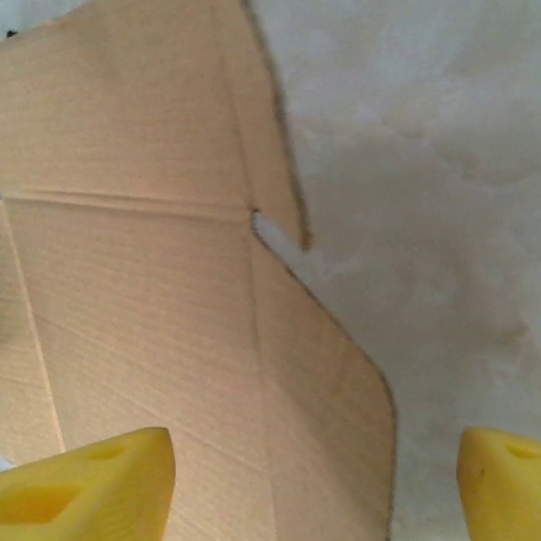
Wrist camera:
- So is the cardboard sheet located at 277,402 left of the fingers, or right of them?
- Left.
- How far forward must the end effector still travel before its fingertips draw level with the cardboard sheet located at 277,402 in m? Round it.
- 0.08m.
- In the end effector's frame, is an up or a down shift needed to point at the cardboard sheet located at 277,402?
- Down.
